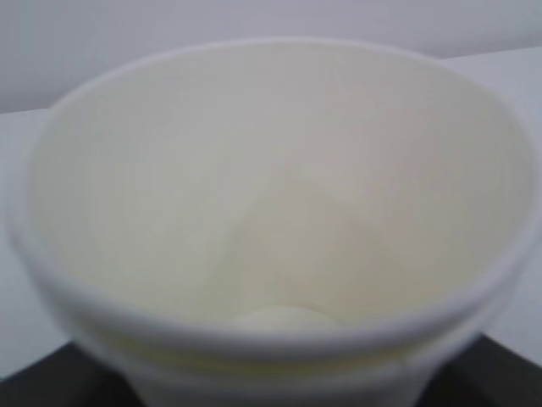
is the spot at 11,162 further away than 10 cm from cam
yes

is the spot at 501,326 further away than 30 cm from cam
no

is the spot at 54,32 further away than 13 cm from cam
yes

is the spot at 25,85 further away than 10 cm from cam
yes

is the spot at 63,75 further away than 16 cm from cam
yes

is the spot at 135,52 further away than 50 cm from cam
no

